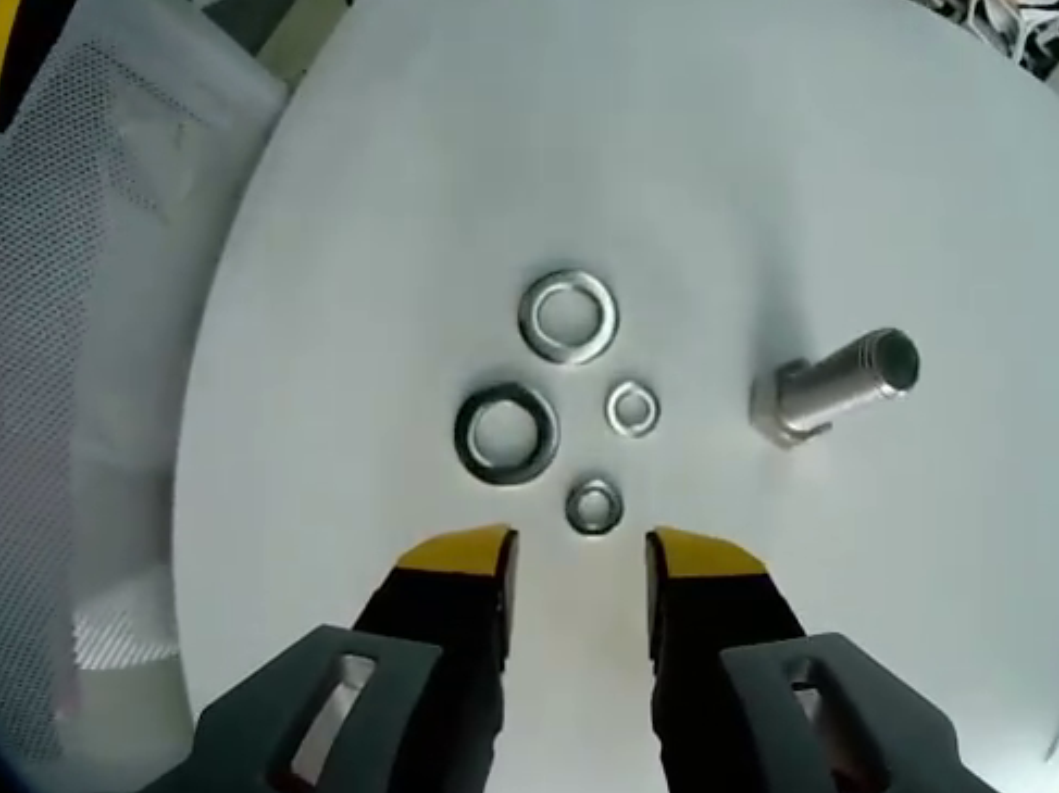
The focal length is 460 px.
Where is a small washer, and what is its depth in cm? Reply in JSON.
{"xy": [627, 387], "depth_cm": 15.8}
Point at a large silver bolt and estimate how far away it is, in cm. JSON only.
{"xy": [796, 398], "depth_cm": 13.3}
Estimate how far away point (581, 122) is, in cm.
19.8
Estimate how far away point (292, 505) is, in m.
0.143
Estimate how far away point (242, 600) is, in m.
0.128
